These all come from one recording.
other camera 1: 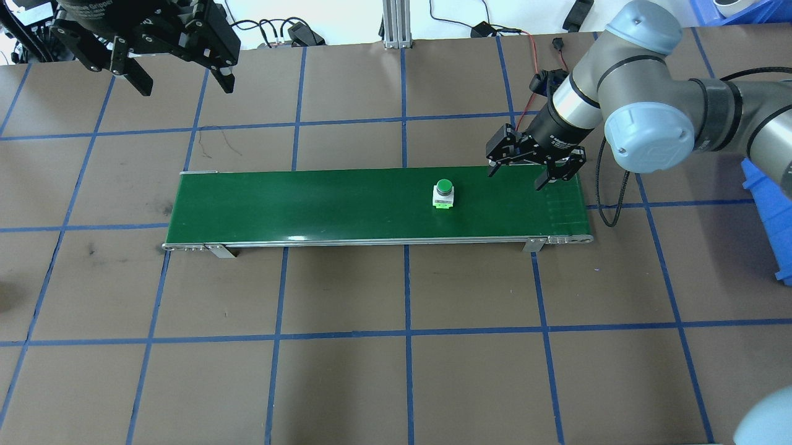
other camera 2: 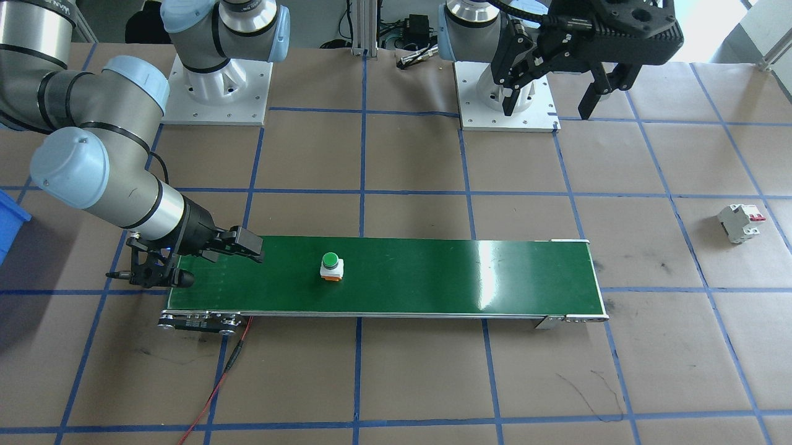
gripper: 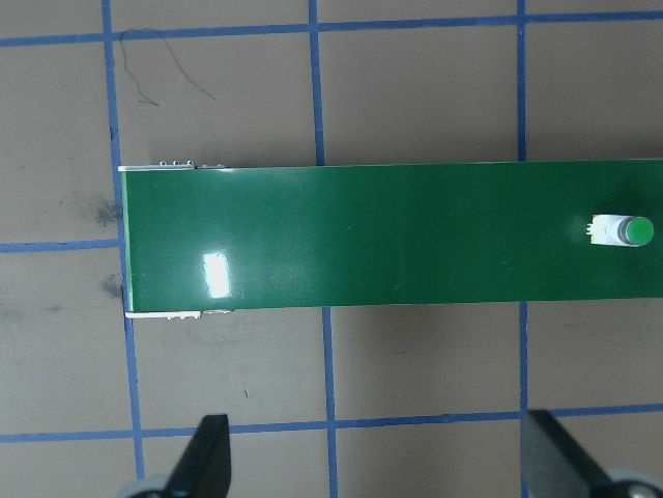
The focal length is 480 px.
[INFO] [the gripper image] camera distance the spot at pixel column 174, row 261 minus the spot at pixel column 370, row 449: -0.088 m
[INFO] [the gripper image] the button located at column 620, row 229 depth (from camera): 0.465 m
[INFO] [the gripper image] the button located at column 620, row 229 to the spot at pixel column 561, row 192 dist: 0.070 m
